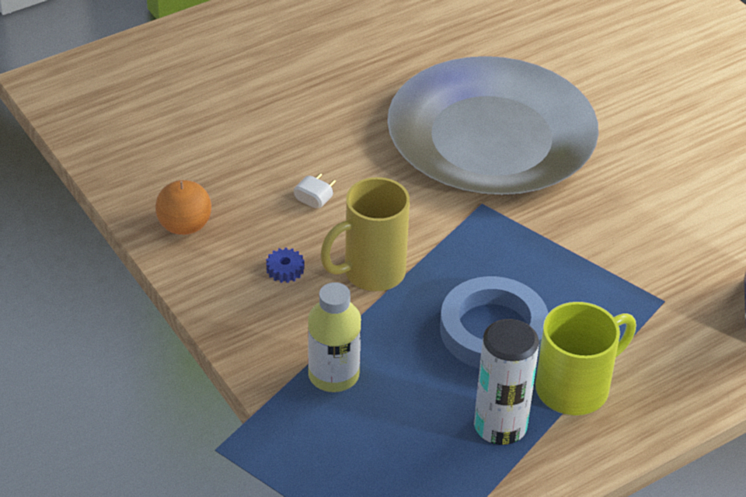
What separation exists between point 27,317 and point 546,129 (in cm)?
109.8

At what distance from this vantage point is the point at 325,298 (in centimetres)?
165.6

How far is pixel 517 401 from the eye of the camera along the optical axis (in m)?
1.633

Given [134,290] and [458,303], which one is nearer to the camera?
[458,303]

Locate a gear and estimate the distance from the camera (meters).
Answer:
(285,265), 1.836 meters

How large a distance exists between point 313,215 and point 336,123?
161 millimetres

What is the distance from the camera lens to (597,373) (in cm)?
167.2

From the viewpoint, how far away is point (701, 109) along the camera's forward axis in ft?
6.756

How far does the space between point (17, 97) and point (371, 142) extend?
1.417 feet

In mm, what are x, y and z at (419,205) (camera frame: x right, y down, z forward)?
(52, -49, 1927)

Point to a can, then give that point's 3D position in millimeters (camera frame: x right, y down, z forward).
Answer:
(506, 381), at (126, 126, 1610)

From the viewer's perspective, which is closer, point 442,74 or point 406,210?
point 406,210

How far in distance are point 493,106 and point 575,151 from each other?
0.128 meters

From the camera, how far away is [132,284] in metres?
2.820

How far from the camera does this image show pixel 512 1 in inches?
86.72

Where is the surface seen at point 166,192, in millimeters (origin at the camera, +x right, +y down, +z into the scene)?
(-225, -61, 1854)

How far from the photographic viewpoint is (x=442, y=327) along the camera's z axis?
5.810ft

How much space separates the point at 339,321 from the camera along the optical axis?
1.665m

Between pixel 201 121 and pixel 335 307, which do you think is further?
pixel 201 121
